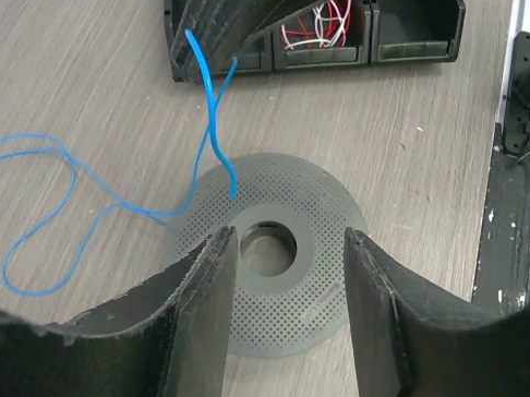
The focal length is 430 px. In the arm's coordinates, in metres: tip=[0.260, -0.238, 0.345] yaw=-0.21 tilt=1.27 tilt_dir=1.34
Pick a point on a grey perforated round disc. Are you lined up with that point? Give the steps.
Grey perforated round disc: at (289, 312)
Where the gripper would land, going straight down: (278, 312)
Offset right in the picture ~ 0.010 m
Offset up in the picture ~ 0.000 m
Picture right, in the arm's axes = (cos(yaw), sin(yaw)) = (cos(-0.21), sin(-0.21)) = (0.978, -0.208)
Picture up, in the arm's axes = (-sin(yaw), cos(yaw)) = (0.208, 0.978)
Move = offset right * picture right + offset up * picture up = 0.010 * (0.978, -0.208) + 0.000 * (0.208, 0.978) = (0.010, -0.002) m
New position = tip + move = (0.260, -0.238) + (0.010, -0.002) = (0.270, -0.240) m
Distance to move = sqrt(0.010**2 + (-0.002)**2) = 0.010 m
Lined up (within 0.02 m)? 0.010 < 0.02, so yes
